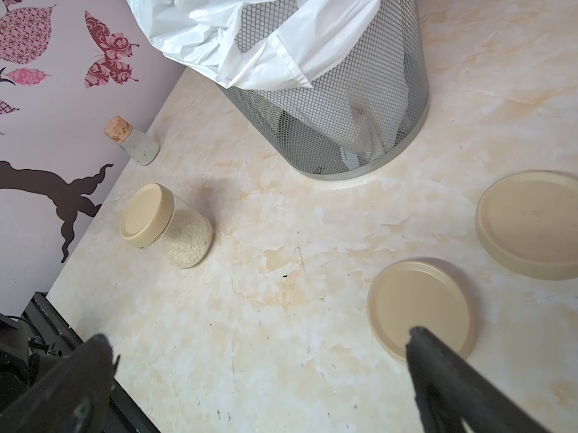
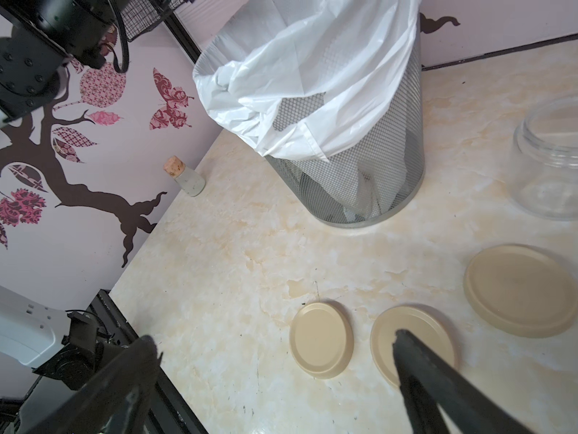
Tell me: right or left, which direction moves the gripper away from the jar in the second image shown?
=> left
